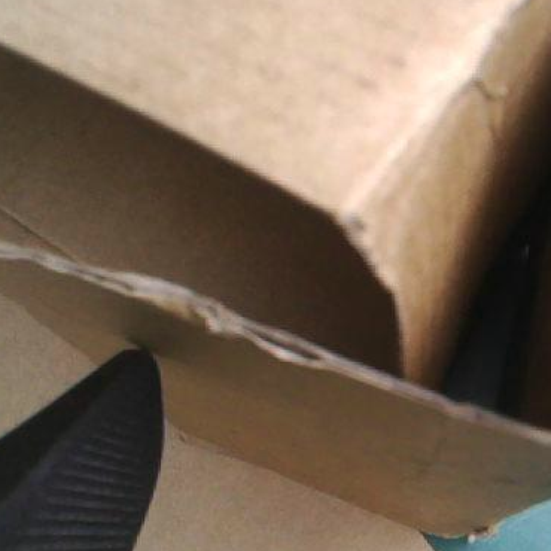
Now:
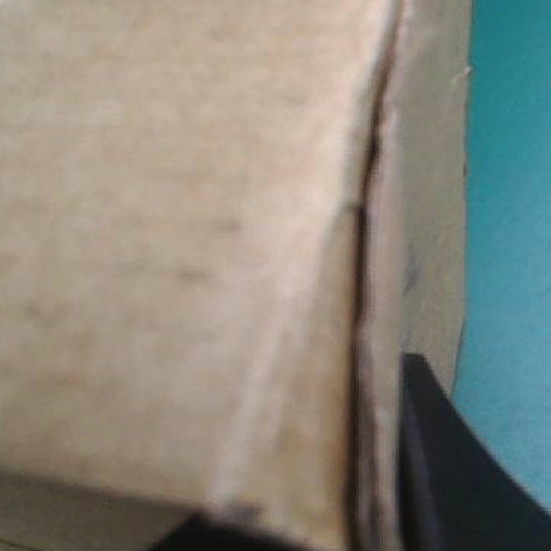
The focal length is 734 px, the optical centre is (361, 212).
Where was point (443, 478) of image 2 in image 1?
on the gripper
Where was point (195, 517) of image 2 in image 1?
on the gripper
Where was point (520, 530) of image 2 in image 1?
on the gripper
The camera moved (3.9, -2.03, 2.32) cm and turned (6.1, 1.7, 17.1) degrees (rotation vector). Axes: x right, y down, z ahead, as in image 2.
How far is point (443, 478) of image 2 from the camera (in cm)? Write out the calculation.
Same point in image 1: it moves with the camera, so can't triangulate
Estimated depth ≈ 8.2 cm
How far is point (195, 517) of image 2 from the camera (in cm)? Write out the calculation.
Same point in image 1: it moves with the camera, so can't triangulate
Estimated depth ≈ 7.2 cm
